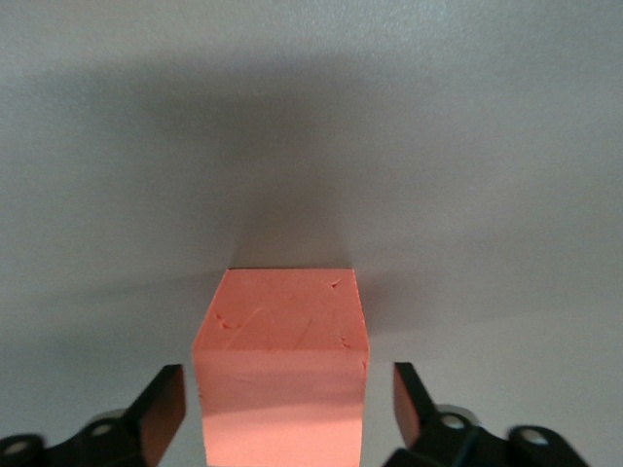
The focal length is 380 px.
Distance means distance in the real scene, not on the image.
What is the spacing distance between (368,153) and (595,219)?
11.1 centimetres

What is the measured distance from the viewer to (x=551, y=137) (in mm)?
157

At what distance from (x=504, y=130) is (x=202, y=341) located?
14.7 cm

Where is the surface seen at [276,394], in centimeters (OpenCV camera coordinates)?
(-1.3, 5.8, 13.7)

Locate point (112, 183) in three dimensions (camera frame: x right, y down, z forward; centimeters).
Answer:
(-8.9, -2.3, 16.5)

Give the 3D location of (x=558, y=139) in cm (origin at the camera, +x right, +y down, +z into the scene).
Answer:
(10.3, -4.0, 15.8)

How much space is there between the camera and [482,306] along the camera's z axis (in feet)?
0.63

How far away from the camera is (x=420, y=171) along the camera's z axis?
16.3 cm

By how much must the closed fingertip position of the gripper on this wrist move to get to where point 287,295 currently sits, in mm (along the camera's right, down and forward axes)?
(-1, -34, 0)

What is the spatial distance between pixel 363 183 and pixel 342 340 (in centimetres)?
6.8

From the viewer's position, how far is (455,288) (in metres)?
0.19

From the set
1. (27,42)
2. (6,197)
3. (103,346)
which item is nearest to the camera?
(27,42)

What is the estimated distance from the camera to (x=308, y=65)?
14.6 cm

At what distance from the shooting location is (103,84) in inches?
5.84

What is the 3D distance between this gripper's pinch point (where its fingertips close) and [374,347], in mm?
60

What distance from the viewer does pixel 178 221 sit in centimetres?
17.3

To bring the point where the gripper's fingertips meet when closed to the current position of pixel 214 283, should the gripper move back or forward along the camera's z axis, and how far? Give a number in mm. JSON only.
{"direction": "forward", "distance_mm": 24}

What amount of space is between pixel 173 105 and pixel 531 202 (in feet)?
0.53

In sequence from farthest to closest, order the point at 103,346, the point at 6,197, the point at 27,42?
the point at 103,346 → the point at 6,197 → the point at 27,42

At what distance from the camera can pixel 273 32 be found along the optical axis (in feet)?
0.46

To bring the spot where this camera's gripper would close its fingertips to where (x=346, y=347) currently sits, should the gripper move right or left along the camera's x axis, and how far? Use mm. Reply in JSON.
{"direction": "right", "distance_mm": 22}

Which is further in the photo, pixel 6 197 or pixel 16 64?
pixel 6 197

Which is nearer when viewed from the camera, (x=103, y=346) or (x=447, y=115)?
(x=447, y=115)

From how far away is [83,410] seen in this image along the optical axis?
0.23 m

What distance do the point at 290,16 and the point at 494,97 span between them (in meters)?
0.09

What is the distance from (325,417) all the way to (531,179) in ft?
0.43

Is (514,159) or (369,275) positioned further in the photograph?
(369,275)
